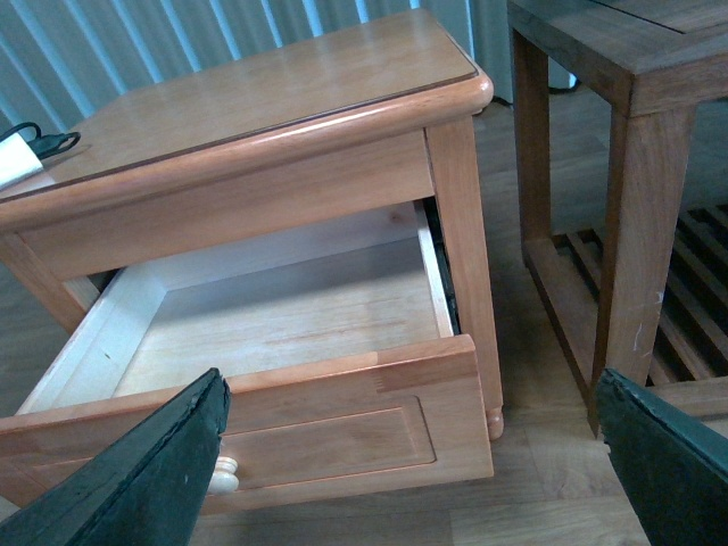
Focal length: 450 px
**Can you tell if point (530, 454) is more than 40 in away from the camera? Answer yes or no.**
No

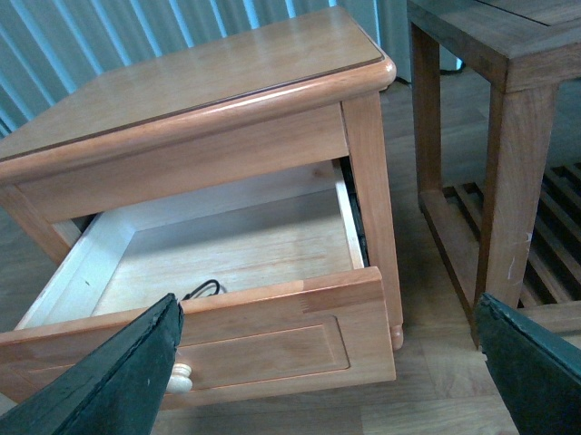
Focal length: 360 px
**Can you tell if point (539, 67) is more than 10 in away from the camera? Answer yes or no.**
Yes

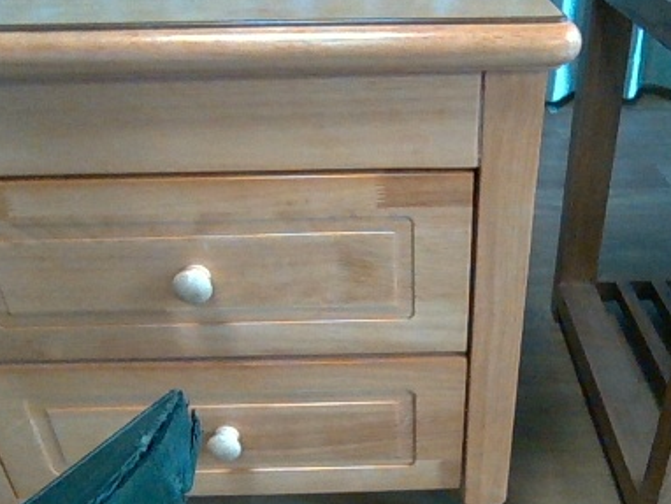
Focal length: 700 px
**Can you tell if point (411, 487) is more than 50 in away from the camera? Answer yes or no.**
No

